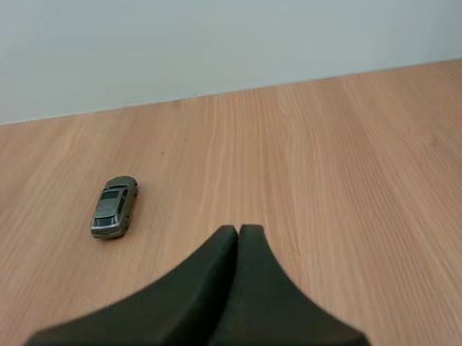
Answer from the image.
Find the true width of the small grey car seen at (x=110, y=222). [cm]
2.7 cm

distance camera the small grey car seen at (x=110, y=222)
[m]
0.289 m

